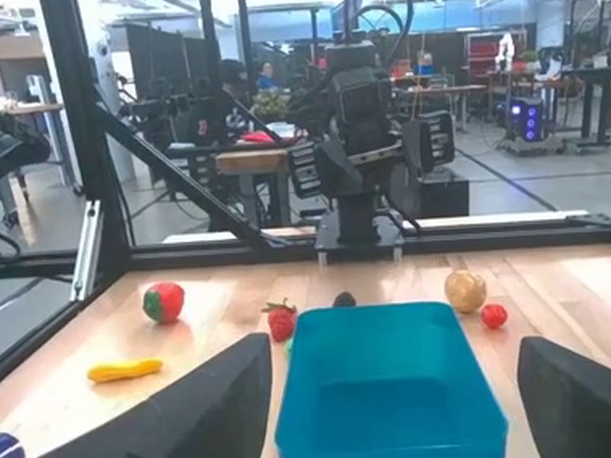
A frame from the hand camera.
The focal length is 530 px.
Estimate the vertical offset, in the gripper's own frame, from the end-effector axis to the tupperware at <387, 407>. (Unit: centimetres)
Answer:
down by 18.1
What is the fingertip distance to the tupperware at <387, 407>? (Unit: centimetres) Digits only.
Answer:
31.9
